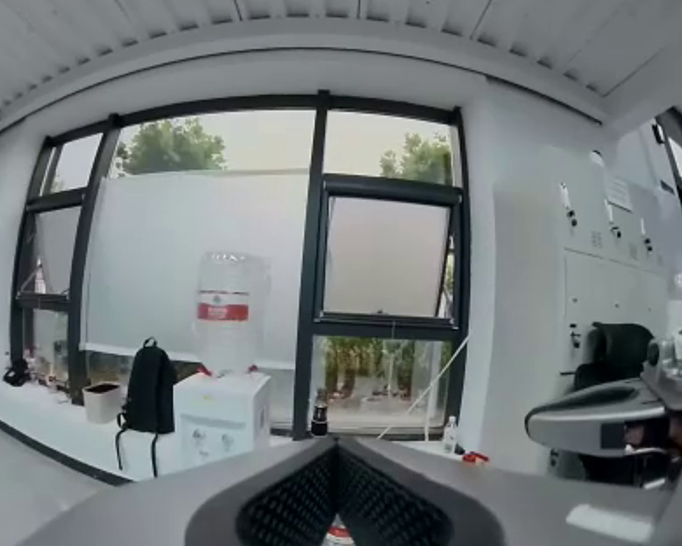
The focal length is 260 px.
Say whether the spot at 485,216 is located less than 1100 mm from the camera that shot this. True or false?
False.
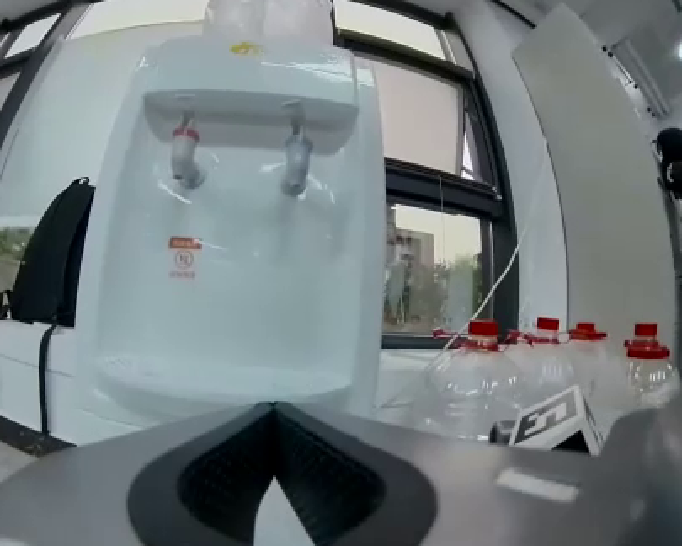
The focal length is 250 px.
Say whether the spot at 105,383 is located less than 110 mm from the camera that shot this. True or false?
False.
